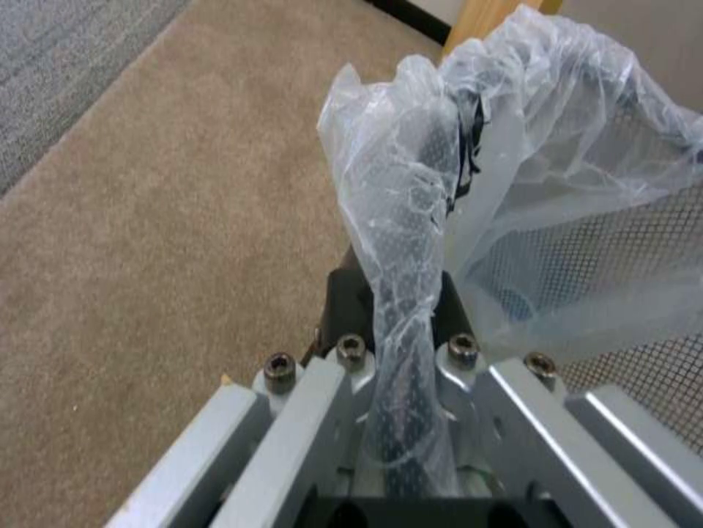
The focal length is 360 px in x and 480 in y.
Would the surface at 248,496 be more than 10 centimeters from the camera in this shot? no
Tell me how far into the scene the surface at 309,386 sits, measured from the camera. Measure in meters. 0.082 meters
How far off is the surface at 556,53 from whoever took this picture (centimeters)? 13.1 centimeters
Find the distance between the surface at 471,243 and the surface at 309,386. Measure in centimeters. 10.4 centimeters
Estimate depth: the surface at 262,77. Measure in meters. 0.673 meters
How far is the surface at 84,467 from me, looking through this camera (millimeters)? 300 millimeters
